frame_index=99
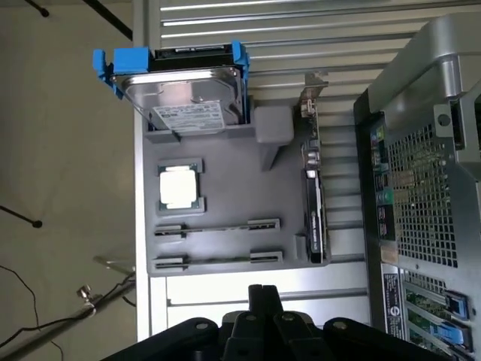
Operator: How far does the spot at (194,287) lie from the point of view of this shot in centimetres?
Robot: 35.3
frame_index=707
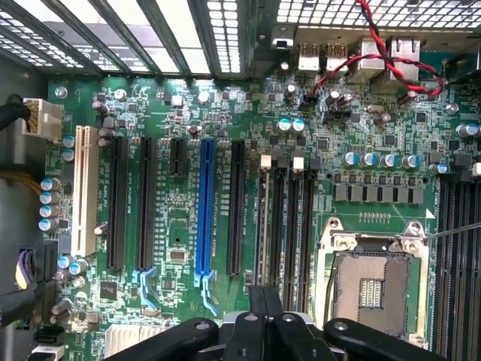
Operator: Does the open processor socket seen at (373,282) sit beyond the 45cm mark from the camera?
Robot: No.
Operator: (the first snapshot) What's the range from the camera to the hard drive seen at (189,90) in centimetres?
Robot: 24.4
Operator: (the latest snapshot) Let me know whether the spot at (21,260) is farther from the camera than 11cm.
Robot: Yes.
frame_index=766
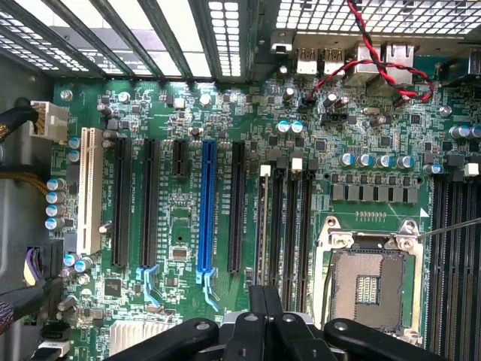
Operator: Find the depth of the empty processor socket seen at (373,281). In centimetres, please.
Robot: 21.0
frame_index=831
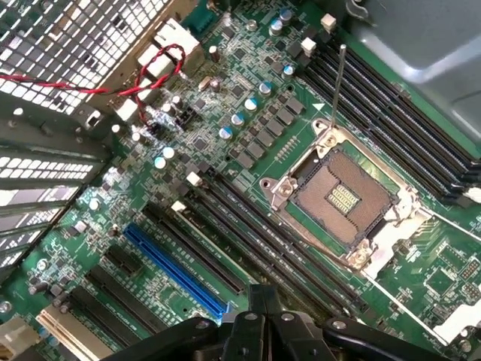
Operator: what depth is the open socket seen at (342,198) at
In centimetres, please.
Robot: 20.9
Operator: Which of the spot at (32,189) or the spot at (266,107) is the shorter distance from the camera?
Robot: spot at (32,189)
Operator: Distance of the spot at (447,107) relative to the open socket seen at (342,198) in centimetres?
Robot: 9.3
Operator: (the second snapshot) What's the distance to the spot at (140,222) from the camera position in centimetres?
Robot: 20.1
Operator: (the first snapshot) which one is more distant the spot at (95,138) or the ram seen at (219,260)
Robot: spot at (95,138)
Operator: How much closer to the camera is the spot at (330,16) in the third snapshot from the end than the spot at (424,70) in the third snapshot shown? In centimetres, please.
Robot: 4.3
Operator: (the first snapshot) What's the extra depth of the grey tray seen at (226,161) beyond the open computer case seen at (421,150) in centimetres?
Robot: 11.5
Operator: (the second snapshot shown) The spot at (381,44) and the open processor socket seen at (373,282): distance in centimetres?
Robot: 16.1
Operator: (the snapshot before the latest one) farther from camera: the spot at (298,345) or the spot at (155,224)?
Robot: spot at (155,224)
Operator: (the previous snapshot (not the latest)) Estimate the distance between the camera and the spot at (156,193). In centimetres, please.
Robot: 21.0
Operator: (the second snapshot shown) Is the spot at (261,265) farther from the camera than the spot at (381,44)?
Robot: Yes.
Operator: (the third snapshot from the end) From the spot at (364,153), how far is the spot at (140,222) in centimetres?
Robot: 16.1
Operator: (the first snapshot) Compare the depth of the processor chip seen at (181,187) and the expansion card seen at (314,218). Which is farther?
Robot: processor chip
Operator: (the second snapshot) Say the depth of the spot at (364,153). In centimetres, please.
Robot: 20.3
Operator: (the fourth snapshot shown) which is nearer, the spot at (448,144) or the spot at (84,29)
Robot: spot at (84,29)
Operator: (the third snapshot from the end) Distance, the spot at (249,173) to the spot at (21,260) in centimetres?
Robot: 15.1
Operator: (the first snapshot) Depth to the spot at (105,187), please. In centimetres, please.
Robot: 123.8
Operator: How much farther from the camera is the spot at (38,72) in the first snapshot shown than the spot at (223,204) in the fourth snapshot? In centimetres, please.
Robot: 111.3
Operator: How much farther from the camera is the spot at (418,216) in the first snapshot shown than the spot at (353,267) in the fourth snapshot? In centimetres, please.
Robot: 5.3
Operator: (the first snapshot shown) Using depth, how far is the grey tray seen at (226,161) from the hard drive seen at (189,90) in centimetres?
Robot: 13.2
